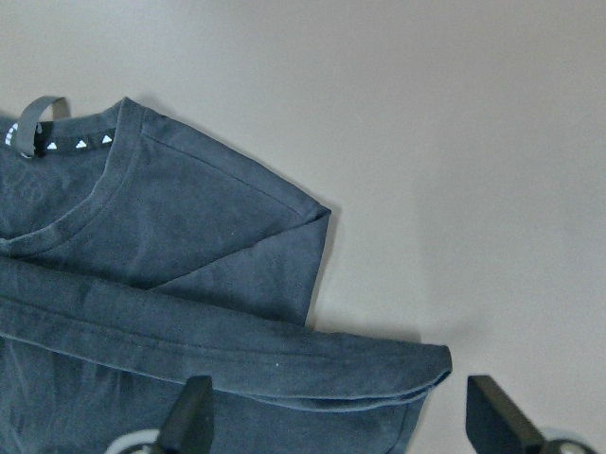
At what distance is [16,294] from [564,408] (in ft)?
1.143

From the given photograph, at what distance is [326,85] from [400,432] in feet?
0.734

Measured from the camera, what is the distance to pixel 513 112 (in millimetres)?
270

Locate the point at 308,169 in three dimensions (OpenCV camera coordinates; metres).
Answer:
(0.003, -0.037, 0.292)

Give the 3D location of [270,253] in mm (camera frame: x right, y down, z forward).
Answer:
(-22, 18, 279)

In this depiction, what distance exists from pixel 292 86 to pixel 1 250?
0.238 meters

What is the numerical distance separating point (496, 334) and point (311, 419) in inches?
4.67

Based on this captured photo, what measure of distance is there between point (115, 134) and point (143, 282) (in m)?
0.100

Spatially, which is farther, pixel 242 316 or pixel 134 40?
pixel 134 40

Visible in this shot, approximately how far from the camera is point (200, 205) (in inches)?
11.54

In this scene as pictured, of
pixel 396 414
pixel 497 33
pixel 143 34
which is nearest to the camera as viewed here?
pixel 396 414

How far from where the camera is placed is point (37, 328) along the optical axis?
0.286m

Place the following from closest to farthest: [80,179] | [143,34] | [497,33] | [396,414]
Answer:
[396,414]
[497,33]
[80,179]
[143,34]

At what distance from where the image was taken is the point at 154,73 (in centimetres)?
32.8

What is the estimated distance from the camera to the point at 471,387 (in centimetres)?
13.3

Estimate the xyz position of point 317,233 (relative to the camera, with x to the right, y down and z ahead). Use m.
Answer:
(0.009, 0.005, 0.278)

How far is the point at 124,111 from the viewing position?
0.291 metres

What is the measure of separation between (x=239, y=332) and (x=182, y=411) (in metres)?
0.144

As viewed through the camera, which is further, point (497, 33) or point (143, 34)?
point (143, 34)

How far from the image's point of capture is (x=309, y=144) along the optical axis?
0.295m

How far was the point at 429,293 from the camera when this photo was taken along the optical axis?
264 mm

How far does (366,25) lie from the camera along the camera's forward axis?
0.972 ft

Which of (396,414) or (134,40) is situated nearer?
(396,414)
